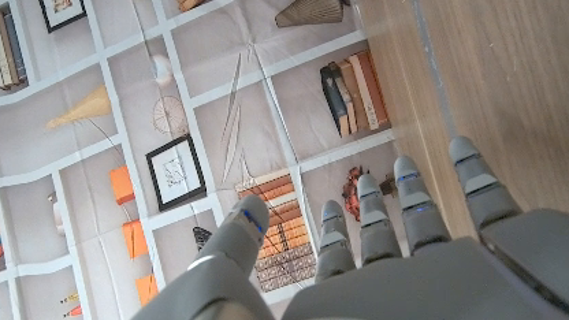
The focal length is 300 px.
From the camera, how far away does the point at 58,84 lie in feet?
2.208

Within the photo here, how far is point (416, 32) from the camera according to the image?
29.2 centimetres

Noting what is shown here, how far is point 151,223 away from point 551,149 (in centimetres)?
60.0

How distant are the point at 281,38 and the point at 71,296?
60.0 cm

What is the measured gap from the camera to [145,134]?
0.612m

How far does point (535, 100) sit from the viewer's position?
146 millimetres

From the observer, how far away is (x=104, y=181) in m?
0.622

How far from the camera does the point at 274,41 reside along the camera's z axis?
0.573m

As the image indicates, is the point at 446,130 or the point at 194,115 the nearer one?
the point at 446,130

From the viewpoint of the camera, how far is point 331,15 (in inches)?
21.82

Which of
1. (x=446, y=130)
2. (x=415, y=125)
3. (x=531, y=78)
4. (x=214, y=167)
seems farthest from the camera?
(x=214, y=167)

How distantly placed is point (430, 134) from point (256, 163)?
12.38 inches

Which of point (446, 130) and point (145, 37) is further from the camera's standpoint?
point (145, 37)

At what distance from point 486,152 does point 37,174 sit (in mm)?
783

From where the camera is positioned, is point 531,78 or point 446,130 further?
point 446,130

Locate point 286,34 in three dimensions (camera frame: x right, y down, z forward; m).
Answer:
(0.007, -0.206, 0.569)

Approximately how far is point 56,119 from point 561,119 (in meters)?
0.790

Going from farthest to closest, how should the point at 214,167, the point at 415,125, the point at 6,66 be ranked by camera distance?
the point at 6,66 → the point at 214,167 → the point at 415,125

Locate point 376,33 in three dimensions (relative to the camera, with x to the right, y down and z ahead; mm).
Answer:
(142, -174, 462)

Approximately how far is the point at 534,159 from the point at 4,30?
3.113ft

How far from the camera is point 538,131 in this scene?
5.87 inches

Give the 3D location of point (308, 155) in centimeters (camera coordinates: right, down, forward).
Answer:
(4.5, -0.6, 54.0)

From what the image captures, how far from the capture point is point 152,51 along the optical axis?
628mm
